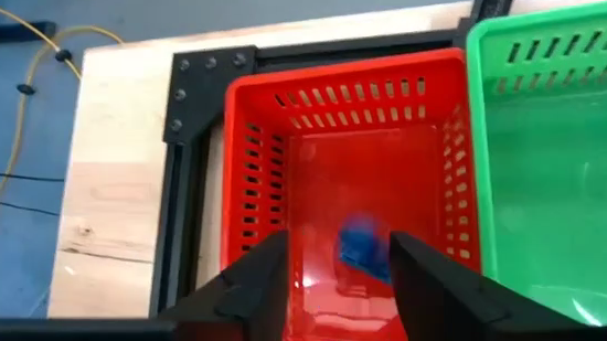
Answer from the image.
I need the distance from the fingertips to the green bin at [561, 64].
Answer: The green bin at [561, 64] is 13.4 centimetres away.
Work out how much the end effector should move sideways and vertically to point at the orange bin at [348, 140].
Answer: Move 1.5 centimetres right and 1.0 centimetres up.
